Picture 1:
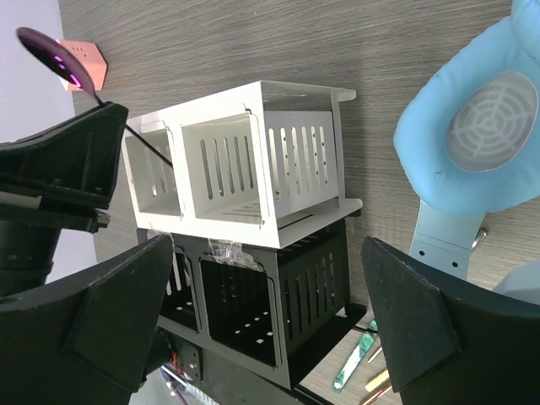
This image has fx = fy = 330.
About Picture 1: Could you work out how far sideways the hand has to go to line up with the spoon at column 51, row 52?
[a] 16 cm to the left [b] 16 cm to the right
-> a
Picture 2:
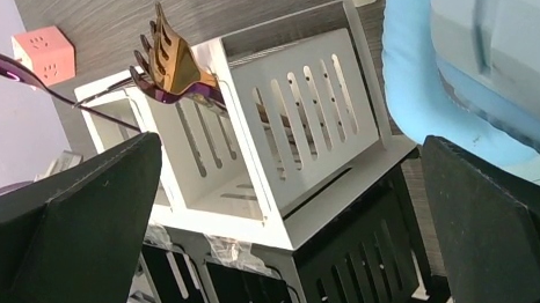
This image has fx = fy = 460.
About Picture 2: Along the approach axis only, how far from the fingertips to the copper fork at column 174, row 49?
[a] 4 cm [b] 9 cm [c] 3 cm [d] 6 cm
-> a
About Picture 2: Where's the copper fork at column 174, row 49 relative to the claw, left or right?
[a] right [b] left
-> b
